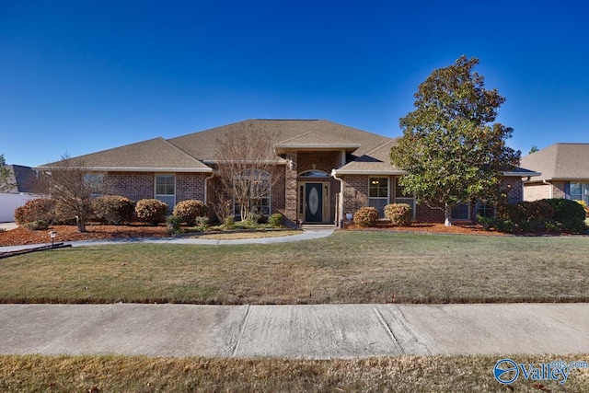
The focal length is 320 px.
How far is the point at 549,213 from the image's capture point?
1407cm

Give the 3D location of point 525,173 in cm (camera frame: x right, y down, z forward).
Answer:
(1119, -111, 1528)

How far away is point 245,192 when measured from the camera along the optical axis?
1491 cm

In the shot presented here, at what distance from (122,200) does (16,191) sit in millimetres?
23483

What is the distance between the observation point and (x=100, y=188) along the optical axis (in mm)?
12586

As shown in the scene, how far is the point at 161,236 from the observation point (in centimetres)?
1168

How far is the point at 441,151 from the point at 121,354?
13.2 meters

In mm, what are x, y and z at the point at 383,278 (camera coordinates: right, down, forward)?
(1631, 1505, 5805)

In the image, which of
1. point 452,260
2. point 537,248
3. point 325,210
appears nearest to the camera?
point 452,260

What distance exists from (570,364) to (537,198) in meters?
23.6

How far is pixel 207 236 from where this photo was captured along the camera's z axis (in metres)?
11.7

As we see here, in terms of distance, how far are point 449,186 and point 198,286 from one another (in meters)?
11.3

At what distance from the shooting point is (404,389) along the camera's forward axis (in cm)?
259

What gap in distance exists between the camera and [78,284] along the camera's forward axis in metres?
5.35

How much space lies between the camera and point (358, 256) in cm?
787

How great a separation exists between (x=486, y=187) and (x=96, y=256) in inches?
535

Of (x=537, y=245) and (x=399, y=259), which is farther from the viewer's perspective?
(x=537, y=245)

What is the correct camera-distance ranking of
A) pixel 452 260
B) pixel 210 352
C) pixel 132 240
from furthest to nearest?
pixel 132 240
pixel 452 260
pixel 210 352

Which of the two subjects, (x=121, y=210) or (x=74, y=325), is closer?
(x=74, y=325)

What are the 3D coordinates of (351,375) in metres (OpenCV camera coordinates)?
(0.50, 1.59, 2.80)

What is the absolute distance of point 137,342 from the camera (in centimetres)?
343

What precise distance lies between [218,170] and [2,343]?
12602 mm

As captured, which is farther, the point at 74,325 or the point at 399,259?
the point at 399,259
